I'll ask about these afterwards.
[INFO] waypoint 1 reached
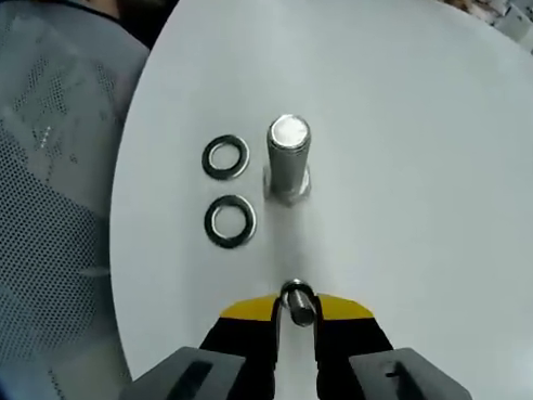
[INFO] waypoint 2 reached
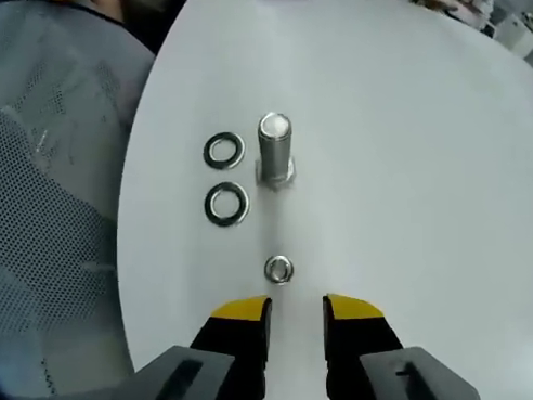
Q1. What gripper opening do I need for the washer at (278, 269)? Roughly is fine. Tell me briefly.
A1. About 2 cm, judging by the image.

